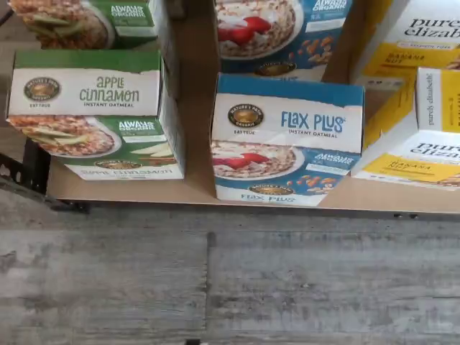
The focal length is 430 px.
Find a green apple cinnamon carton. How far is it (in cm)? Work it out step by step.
Location: (94, 116)
Edges: (6, 115), (173, 115)
Span in pixels = 173 - 6 = 167 px
Real span ≈ 13.9 cm
Depth = focal length * real span / span in pixels = 430 * 13.9 / 167 = 35.8 cm
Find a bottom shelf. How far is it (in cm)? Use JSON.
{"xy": [198, 151], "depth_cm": 55.5}
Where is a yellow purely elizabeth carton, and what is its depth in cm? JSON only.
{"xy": [417, 129], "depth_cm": 35.9}
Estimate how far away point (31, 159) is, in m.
0.508
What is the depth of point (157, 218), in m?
0.619
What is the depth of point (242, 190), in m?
0.474
